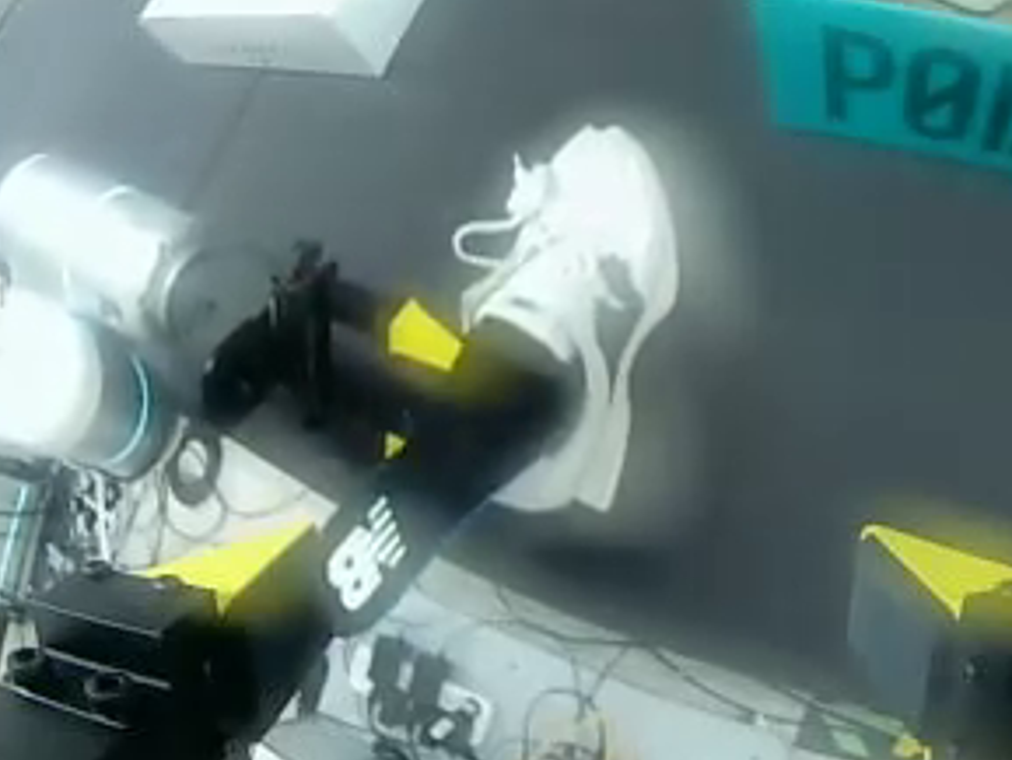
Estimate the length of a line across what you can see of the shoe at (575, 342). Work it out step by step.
Physical size ≈ 25.7 cm
Endpoints: (557, 152), (591, 507)
Apparent size = √((591 - 557)² + (507 - 152)²) = 357 px
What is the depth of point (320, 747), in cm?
98.6
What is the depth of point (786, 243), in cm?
53.1
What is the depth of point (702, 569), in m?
0.464
